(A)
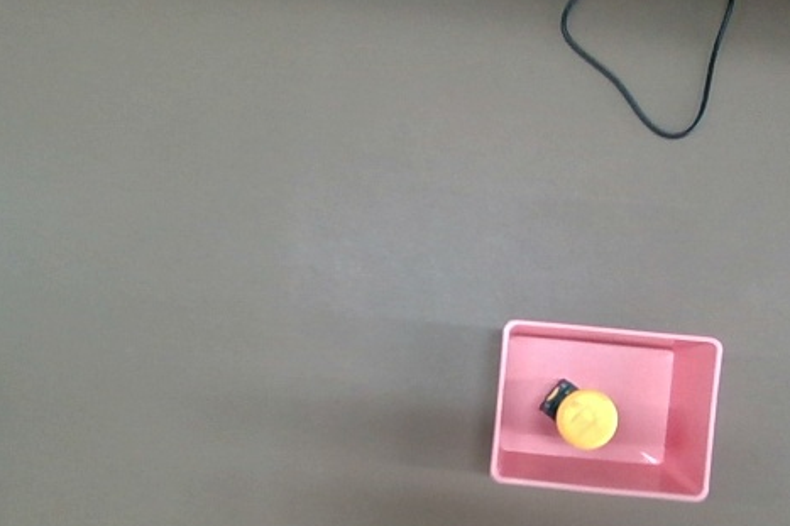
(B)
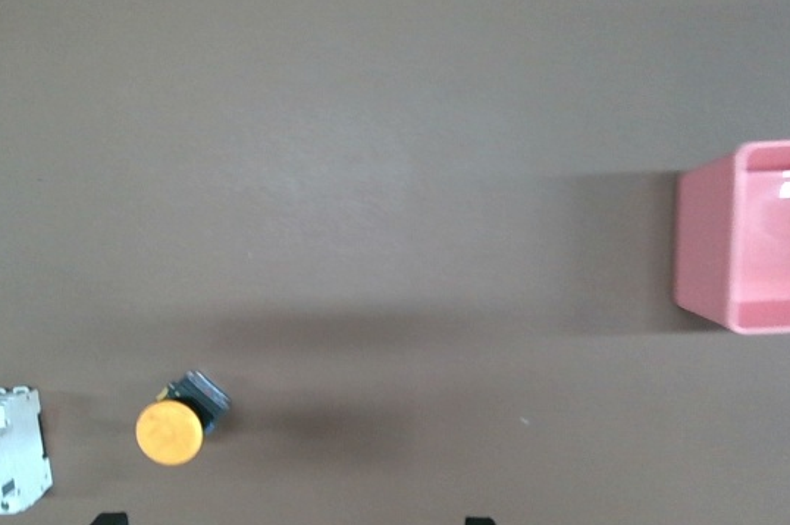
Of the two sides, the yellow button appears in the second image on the left.
